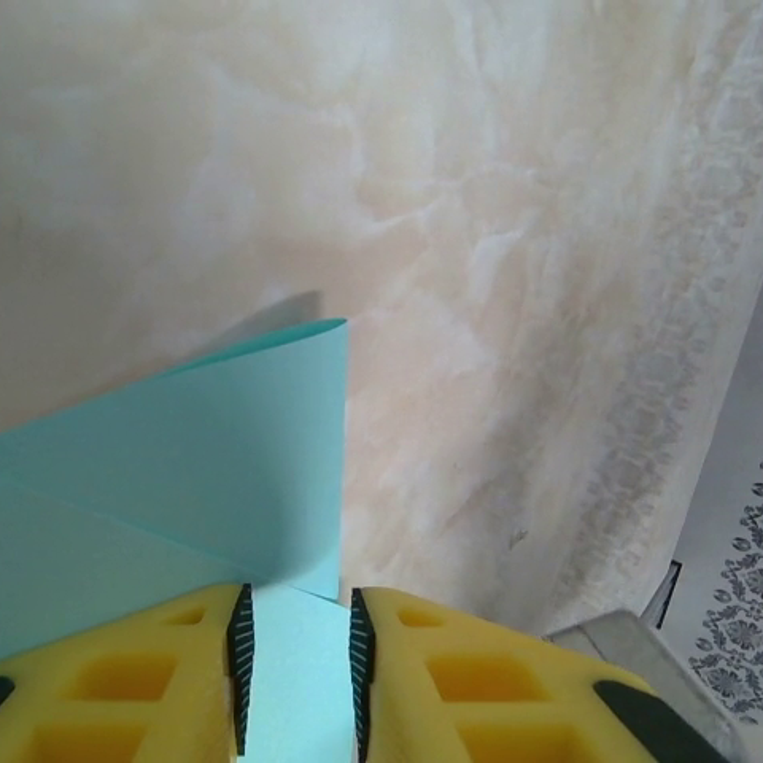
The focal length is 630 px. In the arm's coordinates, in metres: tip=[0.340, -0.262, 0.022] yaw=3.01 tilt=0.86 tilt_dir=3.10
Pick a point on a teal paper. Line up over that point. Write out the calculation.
Teal paper: pixel (213, 453)
Where the gripper would land: (261, 589)
Offset right in the picture ≈ -0.009 m
Offset up in the picture ≈ 0.028 m
Picture right, in the arm's axes = (cos(yaw), sin(yaw)) = (cos(3.01), sin(3.01)) = (-0.991, 0.131)
Picture up, in the arm's axes = (-sin(yaw), cos(yaw)) = (-0.131, -0.991)
Move = offset right · picture right + offset up · picture up = -0.009 · (-0.991, 0.131) + 0.028 · (-0.131, -0.991) = (0.005, -0.029) m
Goal = tip + move = (0.340, -0.262) + (0.005, -0.029) = (0.345, -0.291) m
Length of the move = √(0.005² + (-0.029)²) = 0.029 m
Lined up before the move (within 0.02 m)? 0.029 ≥ 0.02, so no
